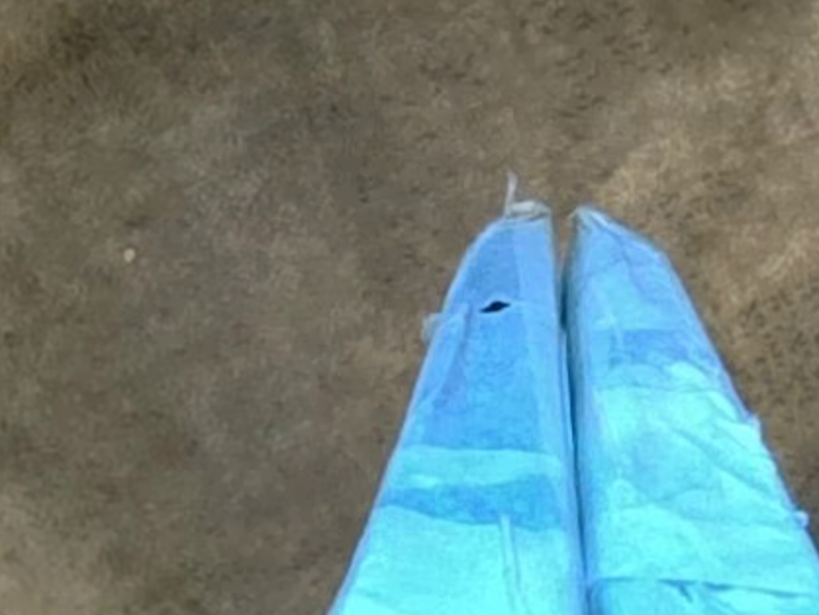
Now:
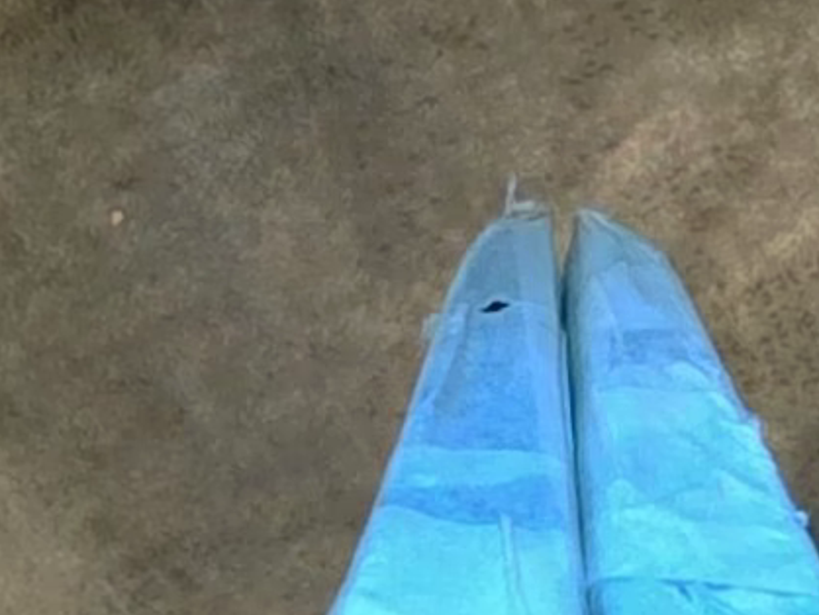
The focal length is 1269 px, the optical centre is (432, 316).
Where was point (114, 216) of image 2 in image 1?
[126, 253]
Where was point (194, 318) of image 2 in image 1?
[205, 351]
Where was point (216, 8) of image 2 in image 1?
[222, 51]
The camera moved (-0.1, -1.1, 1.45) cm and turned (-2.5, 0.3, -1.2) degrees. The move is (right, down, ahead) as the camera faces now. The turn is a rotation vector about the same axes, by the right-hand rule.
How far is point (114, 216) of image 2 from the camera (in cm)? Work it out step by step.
Same point in image 1: (126, 253)
Lens distortion: small
Corrected for the turn = (126, 253) rotated by (2.5, -0.3, 1.2) degrees = (120, 191)
Parallax in y = 191 - 216 = -25 px
Pixels from centre = 191 - 316 = -125 px
Depth = (focal length * move down - pixels from centre * move ahead) / parallax = (1269 * (-1.1) - (-125) * 1.45) / (-25) = (-1395.9 - (-181.25)) / (-25) = -1214.65 / (-25) = 48.6 cm
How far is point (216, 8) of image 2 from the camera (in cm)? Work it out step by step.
Same point in image 1: (222, 51)
Lens distortion: small
Corrected for the turn = (222, 51) rotated by (2.5, -0.3, 1.2) degrees = (219, -12)
Parallax in y = -12 - 8 = -20 px
Pixels from centre = -12 - 316 = -328 px
Depth = (focal length * move down - pixels from centre * move ahead) / parallax = (1269 * (-1.1) - (-328) * 1.45) / (-20) = (-1395.9 - (-475.6)) / (-20) = -920.3 / (-20) = 46.0 cm
